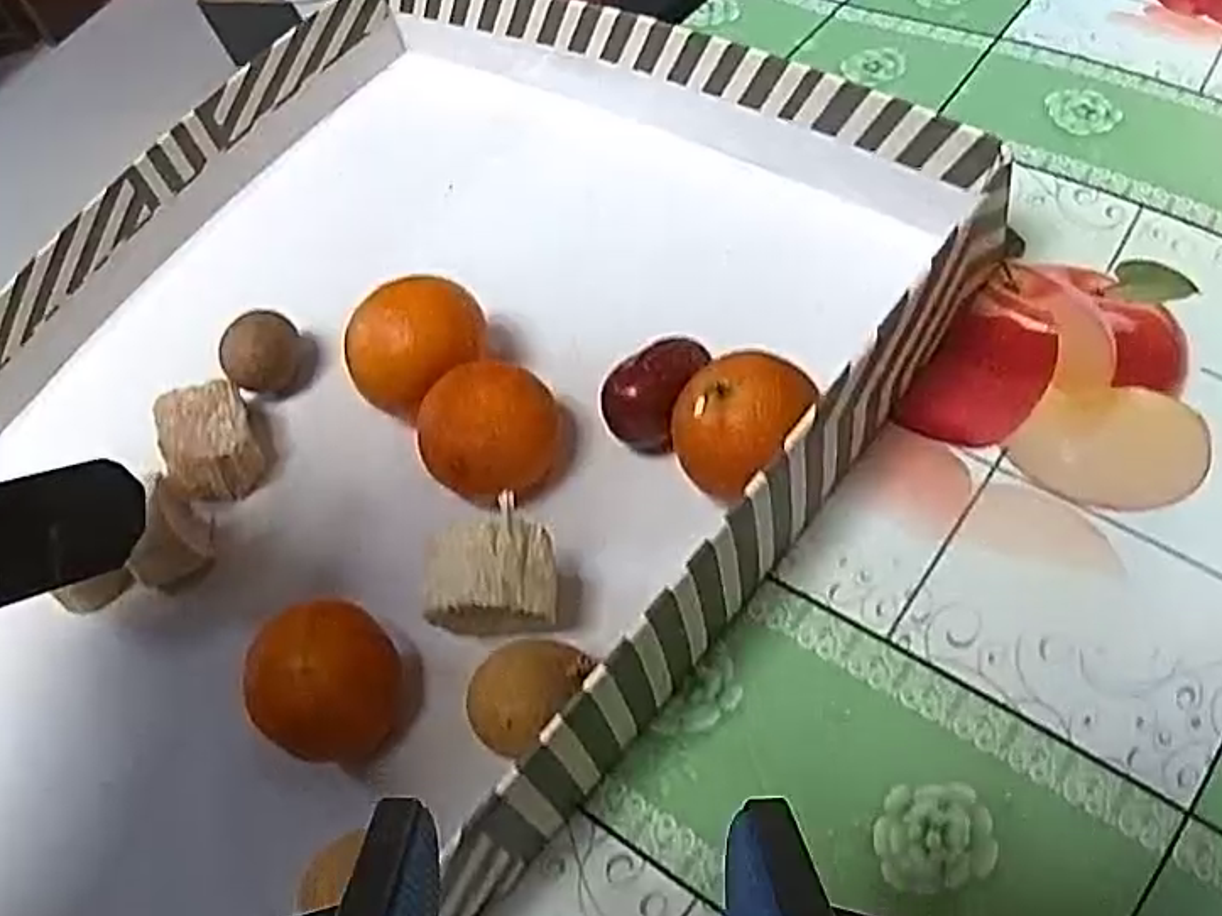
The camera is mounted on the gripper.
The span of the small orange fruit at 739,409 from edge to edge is 3.0 cm.
